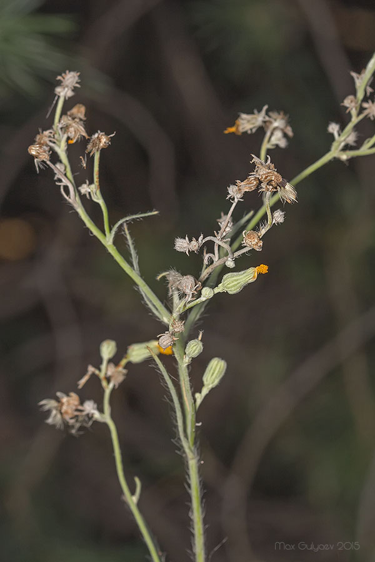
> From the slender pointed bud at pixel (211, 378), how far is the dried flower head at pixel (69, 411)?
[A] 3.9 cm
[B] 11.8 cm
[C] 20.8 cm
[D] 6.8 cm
[A]
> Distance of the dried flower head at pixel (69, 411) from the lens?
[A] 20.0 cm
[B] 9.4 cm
[A]
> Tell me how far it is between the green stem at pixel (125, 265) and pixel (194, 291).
1.5 cm
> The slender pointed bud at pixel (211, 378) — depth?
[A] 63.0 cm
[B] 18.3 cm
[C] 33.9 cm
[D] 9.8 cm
[B]
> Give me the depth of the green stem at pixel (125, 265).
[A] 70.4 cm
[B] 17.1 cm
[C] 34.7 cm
[B]
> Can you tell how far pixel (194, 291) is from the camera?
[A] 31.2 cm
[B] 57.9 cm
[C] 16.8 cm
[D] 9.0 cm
[C]
